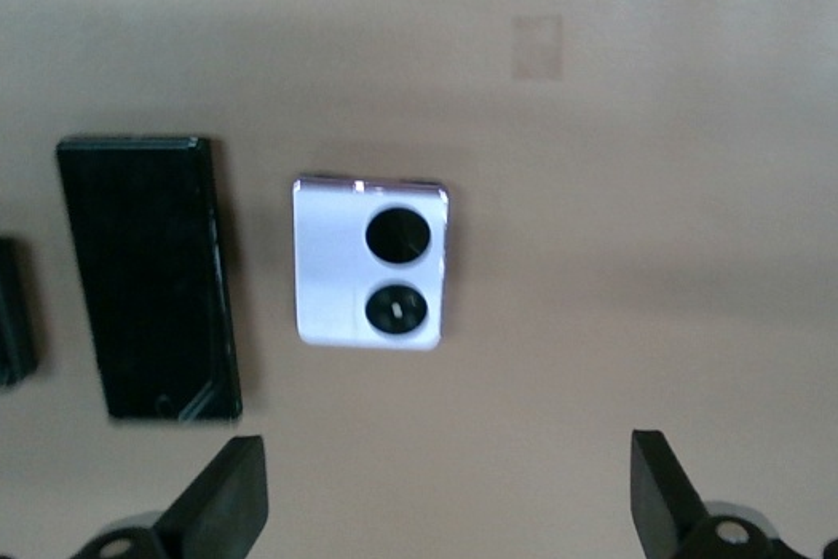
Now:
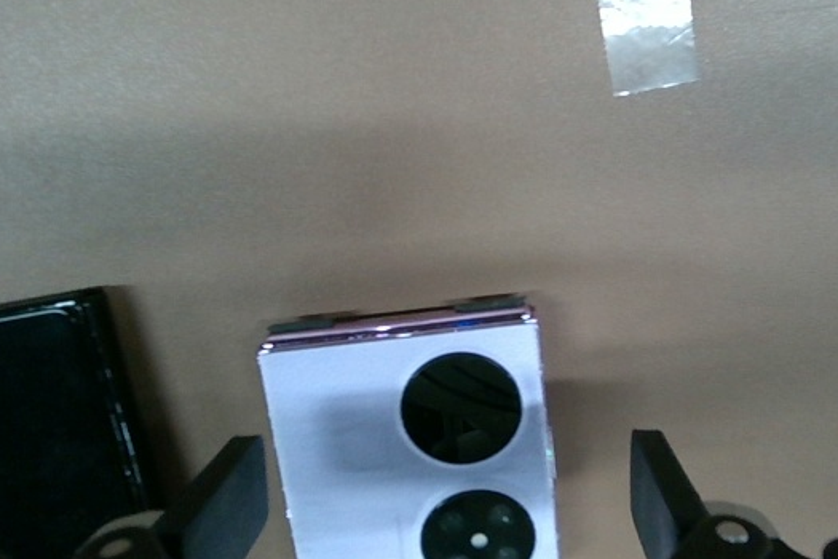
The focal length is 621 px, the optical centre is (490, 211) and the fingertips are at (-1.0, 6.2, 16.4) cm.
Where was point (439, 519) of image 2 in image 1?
[377, 294]
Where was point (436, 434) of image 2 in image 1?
[381, 246]
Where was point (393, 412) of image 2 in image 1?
[361, 231]
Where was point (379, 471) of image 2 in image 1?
[347, 262]
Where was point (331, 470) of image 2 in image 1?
[322, 257]
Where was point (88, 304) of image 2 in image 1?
[202, 145]
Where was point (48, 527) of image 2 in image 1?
[165, 267]
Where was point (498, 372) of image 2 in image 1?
[421, 220]
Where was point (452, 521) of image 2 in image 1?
[384, 296]
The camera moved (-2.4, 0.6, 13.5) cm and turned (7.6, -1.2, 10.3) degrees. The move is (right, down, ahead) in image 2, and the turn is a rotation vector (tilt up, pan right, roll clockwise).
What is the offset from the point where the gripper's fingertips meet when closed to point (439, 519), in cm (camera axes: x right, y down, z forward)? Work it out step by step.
Same point in image 1: (377, 294)
Lens distortion: small
With the camera's turn undone = (377, 294) rotated by (-7.6, 1.2, -10.3) degrees = (412, 397)
Shift in y = 397 - 519 = -122 px
Pixels from centre = 397 - 211 = 186 px
Depth = (focal length · move down - pixels from centre · move ahead) / shift = (621 · 0.6 - 186 · 13.5) / (-122) = (372.6 - 2511) / (-122) = -2138.4 / (-122) = 17.5 cm
Right of the camera = (x - centre x) · depth / focal length = (439 - 490) · 17.5 / 621 = -1.4 cm
Down from the camera = (y - centre y) · depth / focal length = (519 - 211) · 17.5 / 621 = 8.7 cm
Offset = (right, down, depth) - fingertips = (-1.4, 8.7, 17.5) - (-1.0, 6.2, 16.4) = (-0.4, 2.5, 1.1) cm
Is that point where the fingertips would close? no
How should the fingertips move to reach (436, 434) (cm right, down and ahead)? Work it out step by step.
Same point in image 1: (381, 246)
Lens distortion: small
With the camera's turn undone = (381, 246) rotated by (-7.6, 1.2, -10.3) degrees = (408, 347)
Shift in y = 347 - 434 = -87 px
Pixels from centre = 347 - 211 = 136 px
Depth = (focal length · move down - pixels from centre · move ahead) / shift = (621 · 0.6 - 136 · 13.5) / (-87) = (372.6 - 1836) / (-87) = -1463.4 / (-87) = 16.8 cm
Right of the camera = (x - centre x) · depth / focal length = (436 - 490) · 16.8 / 621 = -1.5 cm
Down from the camera = (y - centre y) · depth / focal length = (434 - 211) · 16.8 / 621 = 6.0 cm
Offset = (right, down, depth) - fingertips = (-1.5, 6.0, 16.8) - (-1.0, 6.2, 16.4) = (-0.5, -0.2, 0.4) cm
Is that point where the fingertips would close? yes
